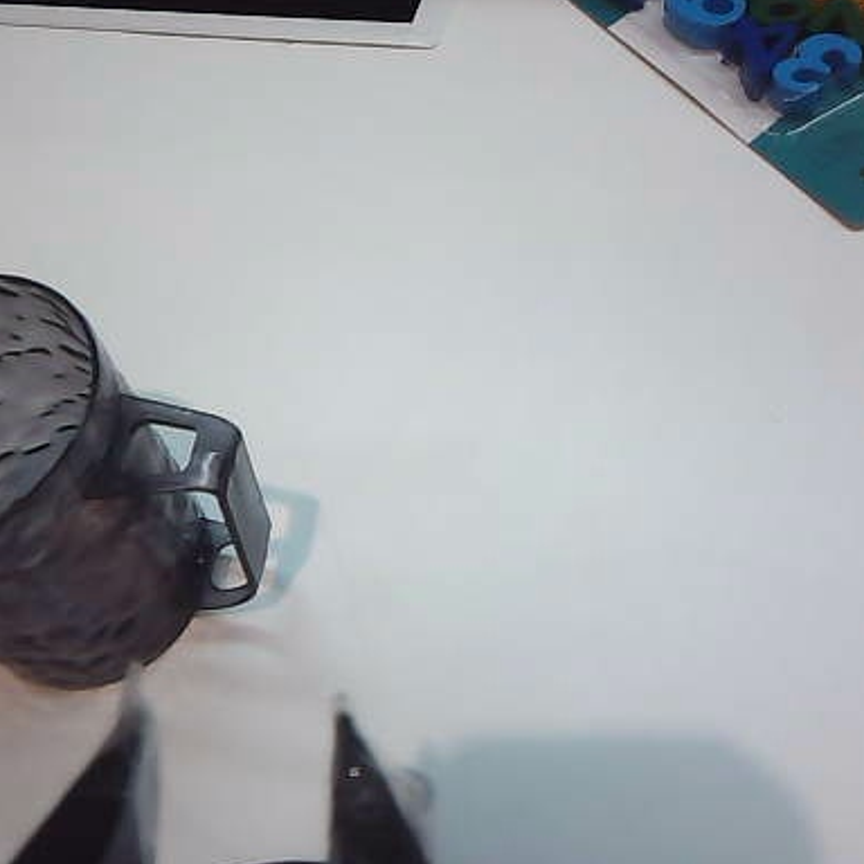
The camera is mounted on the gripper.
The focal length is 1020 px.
To grab the colourful card, do I steer left or right? right
Along the gripper's pointing direction, would the colourful card lie beyond a 10 cm advance? yes
